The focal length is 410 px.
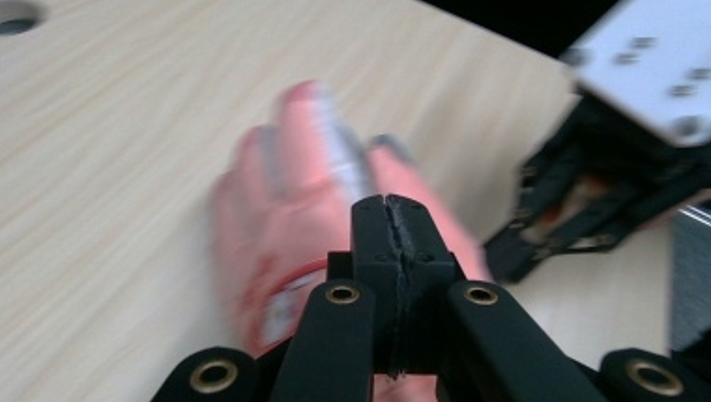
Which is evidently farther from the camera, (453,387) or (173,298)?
(173,298)

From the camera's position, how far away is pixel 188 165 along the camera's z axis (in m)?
0.262

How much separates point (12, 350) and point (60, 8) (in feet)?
0.894

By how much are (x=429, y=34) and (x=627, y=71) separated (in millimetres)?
259

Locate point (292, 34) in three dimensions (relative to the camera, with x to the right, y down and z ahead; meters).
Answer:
(-0.055, -0.145, 0.353)

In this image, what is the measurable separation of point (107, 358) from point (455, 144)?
259 millimetres

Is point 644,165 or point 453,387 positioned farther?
point 644,165

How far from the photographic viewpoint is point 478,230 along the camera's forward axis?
0.889ft

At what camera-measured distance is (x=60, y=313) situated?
200mm

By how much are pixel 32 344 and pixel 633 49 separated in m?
0.292

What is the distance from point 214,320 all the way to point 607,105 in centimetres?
22.1

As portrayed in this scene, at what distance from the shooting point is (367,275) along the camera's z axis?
0.080m

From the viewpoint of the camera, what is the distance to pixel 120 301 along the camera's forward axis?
0.208m

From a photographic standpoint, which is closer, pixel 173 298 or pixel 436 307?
pixel 436 307

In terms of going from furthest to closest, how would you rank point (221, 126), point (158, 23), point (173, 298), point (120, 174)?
point (158, 23), point (221, 126), point (120, 174), point (173, 298)

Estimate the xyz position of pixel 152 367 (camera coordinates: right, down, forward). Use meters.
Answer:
(-0.099, 0.081, 0.194)

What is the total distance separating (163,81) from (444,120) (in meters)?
0.216

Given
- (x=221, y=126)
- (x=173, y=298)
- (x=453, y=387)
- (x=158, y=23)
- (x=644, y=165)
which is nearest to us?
(x=453, y=387)

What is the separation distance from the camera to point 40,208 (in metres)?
0.229

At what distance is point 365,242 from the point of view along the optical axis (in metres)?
0.088

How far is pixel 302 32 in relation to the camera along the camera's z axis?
0.356 meters

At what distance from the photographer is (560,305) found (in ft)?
0.817

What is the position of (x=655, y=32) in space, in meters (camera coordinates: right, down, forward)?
(0.112, -0.063, 0.152)
